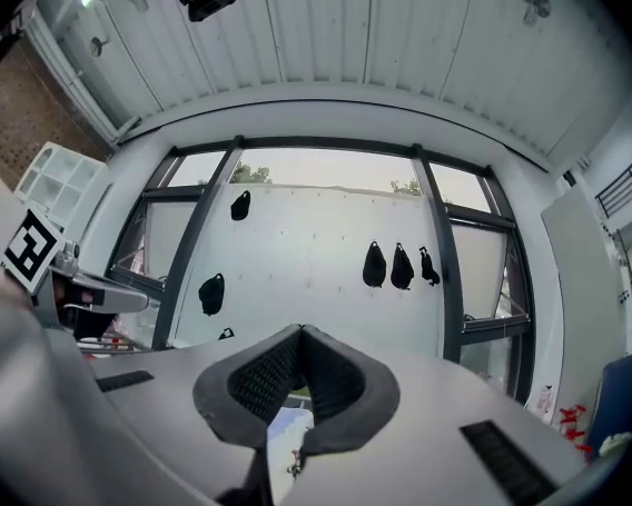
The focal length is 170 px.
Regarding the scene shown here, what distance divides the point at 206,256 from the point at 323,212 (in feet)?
2.797

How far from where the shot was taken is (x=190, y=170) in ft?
4.503

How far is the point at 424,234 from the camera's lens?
104.9 cm

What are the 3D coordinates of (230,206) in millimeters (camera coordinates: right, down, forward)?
(-637, -348, 1139)

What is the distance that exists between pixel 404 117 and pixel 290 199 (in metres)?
1.200

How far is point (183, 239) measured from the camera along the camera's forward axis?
3.126ft

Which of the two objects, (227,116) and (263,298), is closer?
(263,298)

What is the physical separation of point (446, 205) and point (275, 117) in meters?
1.574

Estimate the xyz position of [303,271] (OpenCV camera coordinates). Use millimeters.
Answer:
(-74, 111, 975)

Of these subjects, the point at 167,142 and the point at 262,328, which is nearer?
the point at 262,328

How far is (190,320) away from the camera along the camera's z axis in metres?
0.860

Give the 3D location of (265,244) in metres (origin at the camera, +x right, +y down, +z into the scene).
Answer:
(-0.321, -0.055, 1.036)

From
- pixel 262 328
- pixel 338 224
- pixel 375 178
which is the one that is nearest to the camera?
pixel 262 328

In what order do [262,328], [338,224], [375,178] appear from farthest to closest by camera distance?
[375,178]
[338,224]
[262,328]

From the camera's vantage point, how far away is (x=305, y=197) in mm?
1160

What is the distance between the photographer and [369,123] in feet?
3.913

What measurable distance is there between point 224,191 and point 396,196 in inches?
53.18

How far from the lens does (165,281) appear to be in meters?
0.893

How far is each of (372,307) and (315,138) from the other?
4.783 feet

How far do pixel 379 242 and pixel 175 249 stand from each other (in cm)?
154.6

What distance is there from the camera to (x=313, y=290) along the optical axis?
0.937m

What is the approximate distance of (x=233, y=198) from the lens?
1.169m

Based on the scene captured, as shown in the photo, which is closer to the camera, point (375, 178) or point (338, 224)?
point (338, 224)
